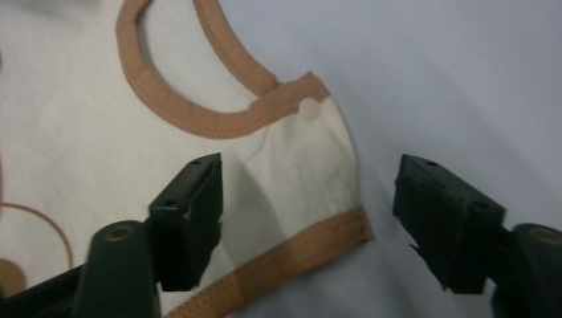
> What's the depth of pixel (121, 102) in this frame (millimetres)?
128 mm
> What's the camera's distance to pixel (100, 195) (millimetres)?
115 mm
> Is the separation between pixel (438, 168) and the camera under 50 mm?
No
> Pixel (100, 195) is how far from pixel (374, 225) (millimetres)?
108 mm
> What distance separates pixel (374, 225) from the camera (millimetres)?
105 mm
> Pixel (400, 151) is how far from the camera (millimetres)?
113 mm
